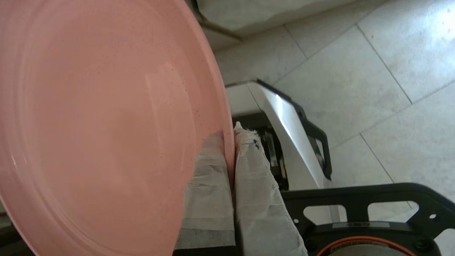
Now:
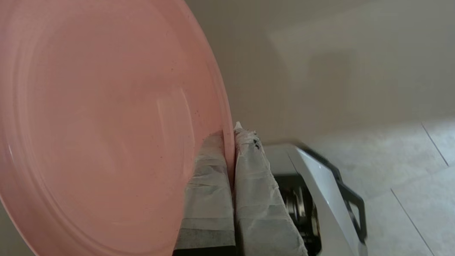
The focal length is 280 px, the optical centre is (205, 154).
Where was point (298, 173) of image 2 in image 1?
[262, 112]
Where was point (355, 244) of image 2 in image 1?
[321, 182]
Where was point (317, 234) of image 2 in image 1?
[285, 176]
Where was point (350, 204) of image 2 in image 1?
[316, 141]
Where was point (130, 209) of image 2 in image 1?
out of view
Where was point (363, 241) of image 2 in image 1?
[328, 177]
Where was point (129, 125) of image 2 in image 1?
out of view
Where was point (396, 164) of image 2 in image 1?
[363, 107]
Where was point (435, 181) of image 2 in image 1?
[401, 120]
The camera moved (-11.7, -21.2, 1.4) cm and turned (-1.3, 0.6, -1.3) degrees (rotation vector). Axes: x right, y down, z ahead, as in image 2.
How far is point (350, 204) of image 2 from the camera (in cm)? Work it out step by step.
In image 1: (316, 141)
Lens distortion: small
Without the rotation = (316, 141) rotated by (1.3, -0.6, 1.3) degrees = (313, 137)
Shift in y = 137 - 204 = -67 px
Pixels from centre = 137 - 154 = -17 px
Depth = (focal length * move down - pixels from centre * move ahead) / shift = (280 * (-21.2) - (-17) * 1.4) / (-67) = (-5936 - (-23.8)) / (-67) = -5912.2 / (-67) = 88.2 cm
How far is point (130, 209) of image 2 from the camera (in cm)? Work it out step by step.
In image 1: out of view, so can't triangulate
Estimated depth ≈ 20.9 cm
